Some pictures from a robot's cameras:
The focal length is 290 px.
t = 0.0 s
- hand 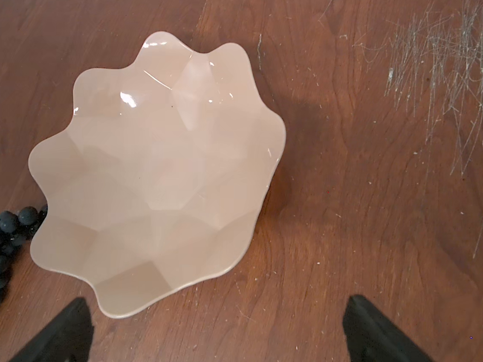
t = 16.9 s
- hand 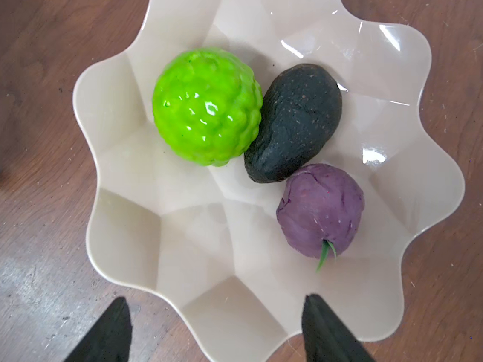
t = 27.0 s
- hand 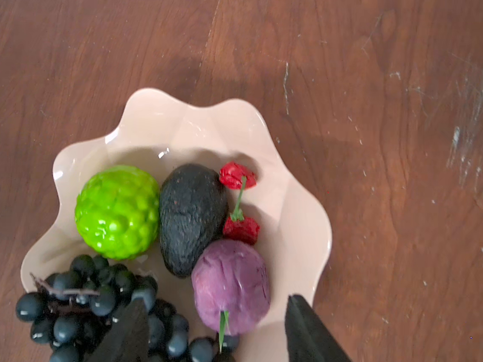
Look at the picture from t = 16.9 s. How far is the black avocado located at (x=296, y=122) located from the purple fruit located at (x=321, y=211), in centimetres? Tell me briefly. Somewhere around 5.7 cm.
